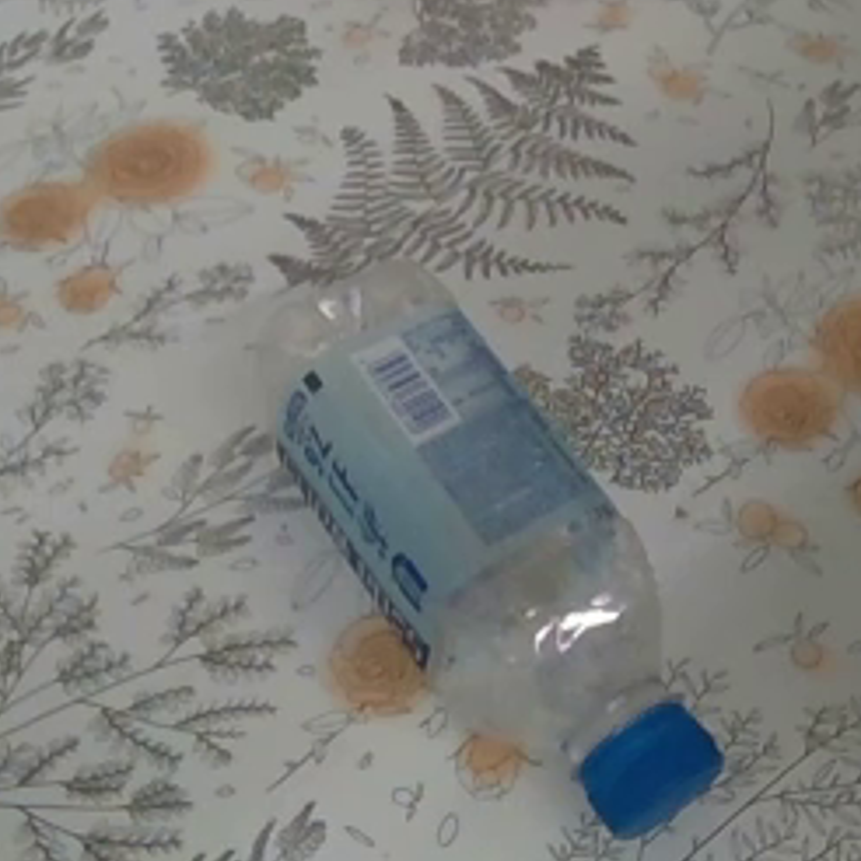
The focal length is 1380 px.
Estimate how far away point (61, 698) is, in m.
0.362
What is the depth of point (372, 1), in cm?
53.3
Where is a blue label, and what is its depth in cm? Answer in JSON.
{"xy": [404, 442], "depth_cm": 34.8}
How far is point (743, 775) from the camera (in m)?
0.354
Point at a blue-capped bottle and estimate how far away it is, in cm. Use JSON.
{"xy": [467, 540], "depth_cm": 33.3}
